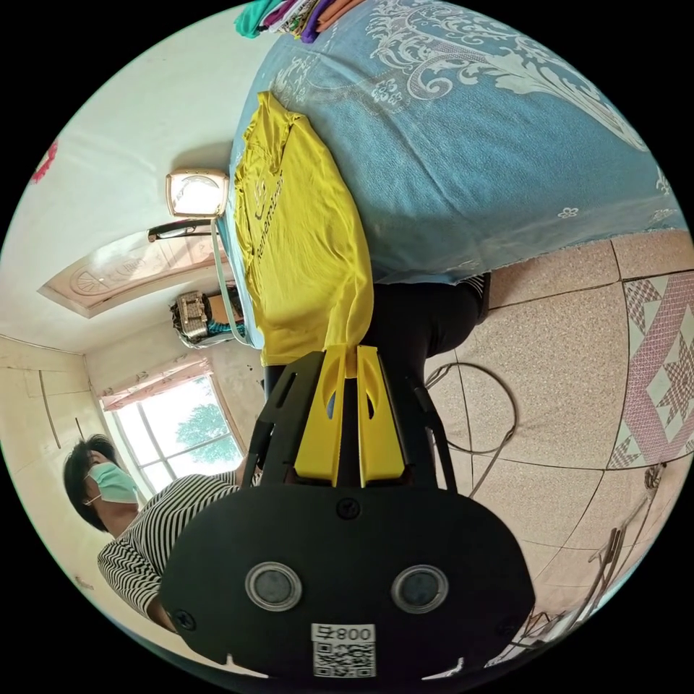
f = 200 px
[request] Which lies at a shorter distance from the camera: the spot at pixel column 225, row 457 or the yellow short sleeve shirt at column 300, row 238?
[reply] Pretty sure it's the yellow short sleeve shirt at column 300, row 238.
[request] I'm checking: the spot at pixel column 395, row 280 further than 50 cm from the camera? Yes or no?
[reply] No
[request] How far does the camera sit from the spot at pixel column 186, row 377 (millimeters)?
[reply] Its depth is about 2523 mm.
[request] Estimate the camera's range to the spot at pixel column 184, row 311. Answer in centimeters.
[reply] It's roughly 197.2 cm from the lens.
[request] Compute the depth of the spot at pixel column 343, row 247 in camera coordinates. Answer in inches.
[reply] Around 9.5 in.
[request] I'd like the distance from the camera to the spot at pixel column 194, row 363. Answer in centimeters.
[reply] The camera is 258.6 cm from the spot at pixel column 194, row 363.
